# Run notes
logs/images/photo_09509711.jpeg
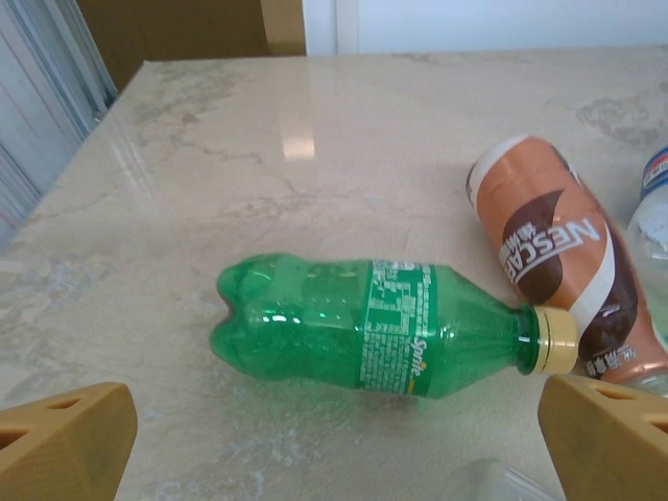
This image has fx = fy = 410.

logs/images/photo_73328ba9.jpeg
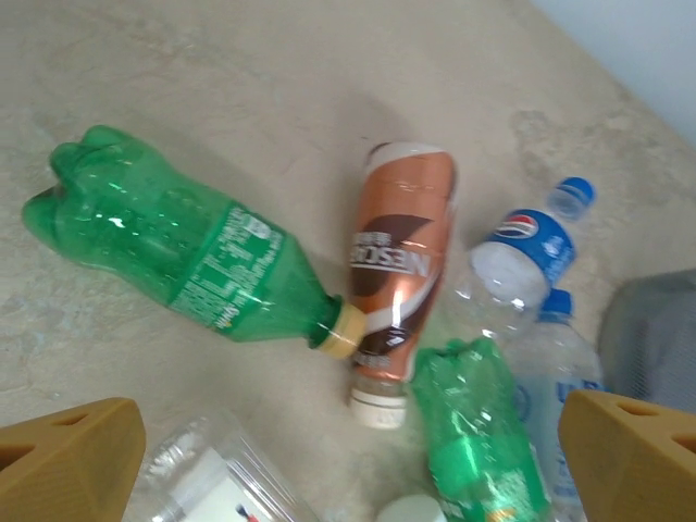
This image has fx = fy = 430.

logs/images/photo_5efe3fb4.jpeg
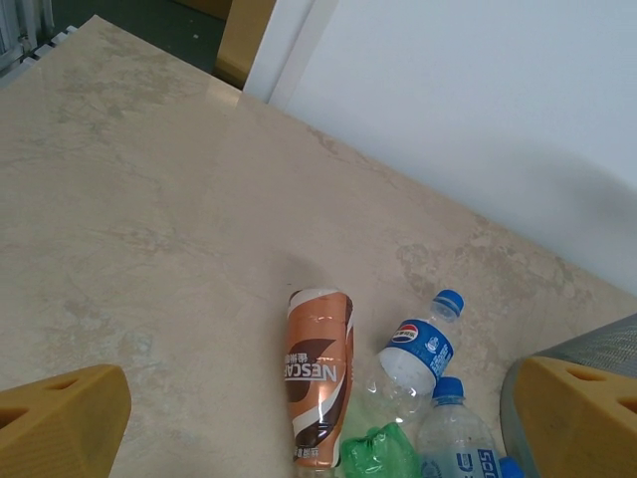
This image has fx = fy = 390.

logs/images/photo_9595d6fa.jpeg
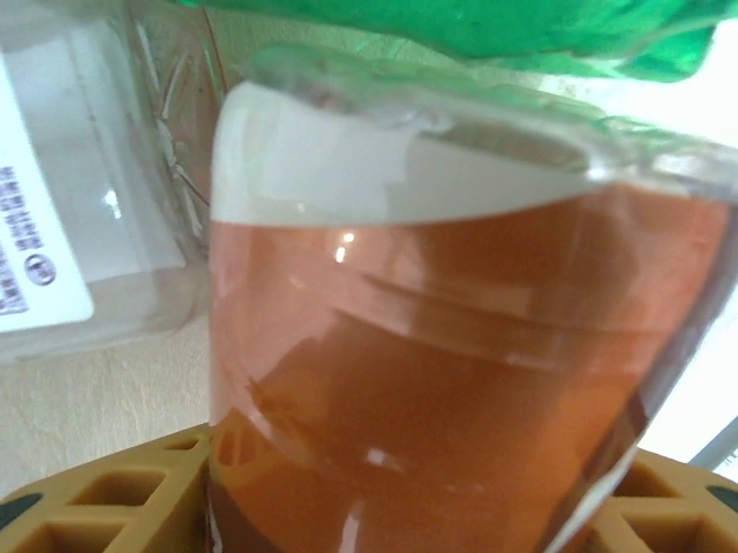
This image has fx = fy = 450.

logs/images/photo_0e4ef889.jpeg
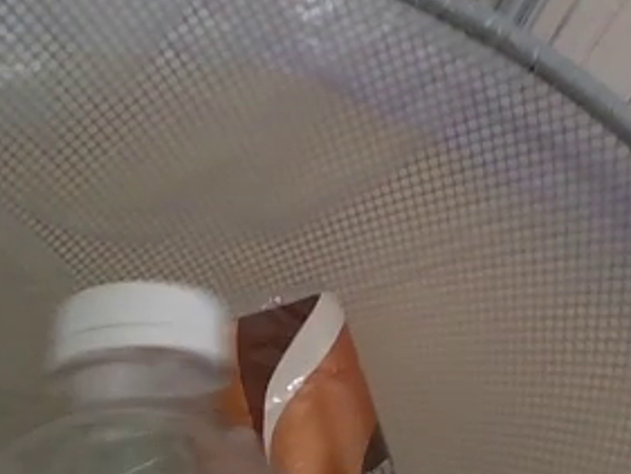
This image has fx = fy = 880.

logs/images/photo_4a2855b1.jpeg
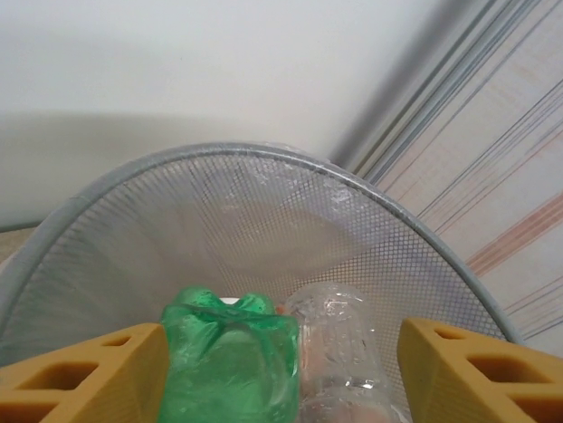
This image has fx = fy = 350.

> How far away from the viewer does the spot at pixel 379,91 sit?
62.9 centimeters or so.
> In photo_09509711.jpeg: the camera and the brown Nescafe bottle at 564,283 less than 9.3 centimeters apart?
No
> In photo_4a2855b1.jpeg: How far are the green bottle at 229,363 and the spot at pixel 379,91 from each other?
Just about 60.8 centimeters.
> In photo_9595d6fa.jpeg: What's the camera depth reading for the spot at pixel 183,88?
Looks like 9.9 centimeters.
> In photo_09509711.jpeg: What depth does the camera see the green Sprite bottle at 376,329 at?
16.5 centimeters.
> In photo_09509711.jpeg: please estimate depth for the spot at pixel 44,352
22.9 centimeters.
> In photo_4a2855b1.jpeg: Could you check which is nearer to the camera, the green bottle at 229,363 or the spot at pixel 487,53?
That would be the green bottle at 229,363.
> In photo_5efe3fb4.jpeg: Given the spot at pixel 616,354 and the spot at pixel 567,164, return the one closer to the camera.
The closer one is the spot at pixel 616,354.
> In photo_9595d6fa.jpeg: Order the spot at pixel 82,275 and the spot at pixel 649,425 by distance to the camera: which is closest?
The spot at pixel 82,275 sits closer.
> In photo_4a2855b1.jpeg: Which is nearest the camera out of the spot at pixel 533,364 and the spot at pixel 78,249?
Going with the spot at pixel 533,364.
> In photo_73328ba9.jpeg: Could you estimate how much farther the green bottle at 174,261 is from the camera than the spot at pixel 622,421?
That's about 10.4 centimeters.
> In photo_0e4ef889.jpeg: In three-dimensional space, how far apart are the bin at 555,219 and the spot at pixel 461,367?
Approximately 5.9 centimeters.
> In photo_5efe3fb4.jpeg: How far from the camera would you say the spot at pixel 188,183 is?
About 40.3 centimeters from the camera.
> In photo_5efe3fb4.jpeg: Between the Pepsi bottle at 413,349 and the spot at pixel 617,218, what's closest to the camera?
The Pepsi bottle at 413,349 is the nearer one.
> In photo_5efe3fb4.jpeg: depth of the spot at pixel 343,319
Around 32.7 centimeters.
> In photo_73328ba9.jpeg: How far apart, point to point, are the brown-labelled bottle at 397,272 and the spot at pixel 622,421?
Just about 16.2 centimeters.
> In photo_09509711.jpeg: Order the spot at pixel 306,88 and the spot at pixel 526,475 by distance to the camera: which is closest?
Pretty sure it's the spot at pixel 526,475.
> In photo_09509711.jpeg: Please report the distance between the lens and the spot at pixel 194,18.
Around 47.9 centimeters.
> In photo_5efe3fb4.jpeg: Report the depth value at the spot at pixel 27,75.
Roughly 38.5 centimeters from the viewpoint.
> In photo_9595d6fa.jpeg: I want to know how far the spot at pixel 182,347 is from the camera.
11.9 centimeters.
